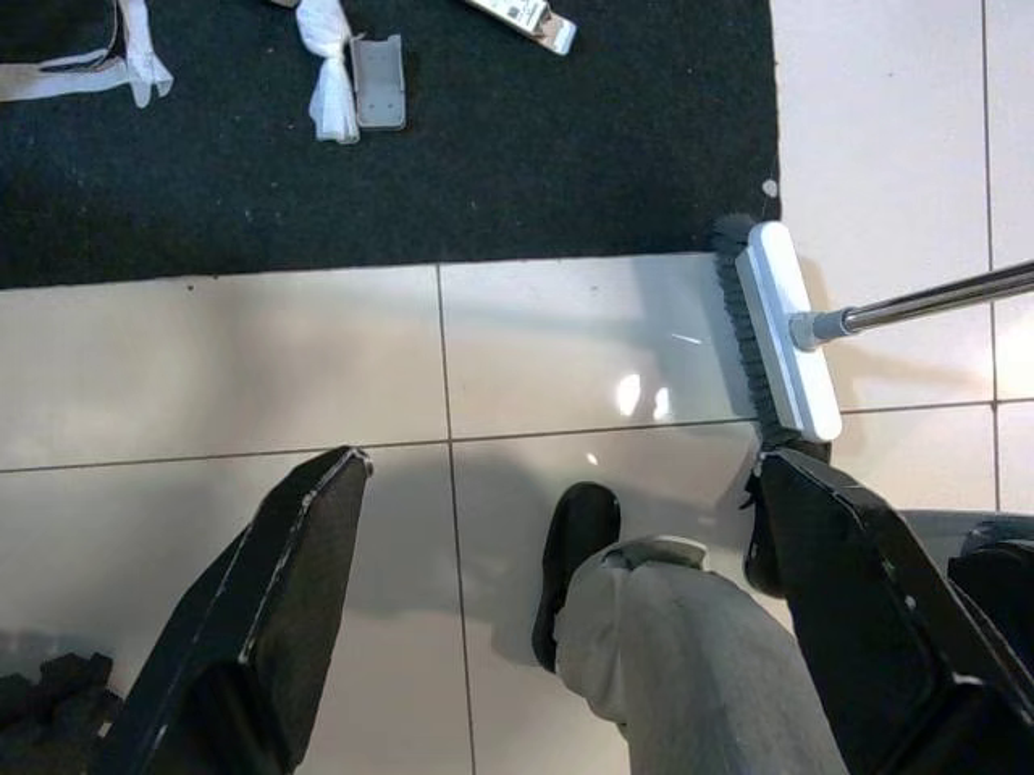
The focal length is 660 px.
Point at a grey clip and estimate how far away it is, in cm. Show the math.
Pixel: (378, 79)
Opposite edges: (375, 41), (382, 127)
Size in the image = sqrt((382 - 375)**2 + (127 - 41)**2) = 86 px
Real size ~ 8.1 cm
Depth = focal length * real size / size in the image = 660 * 8.1 / 86 = 62.2 cm
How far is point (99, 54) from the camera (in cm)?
62.8
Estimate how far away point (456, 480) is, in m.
0.679
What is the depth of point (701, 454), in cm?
69.0
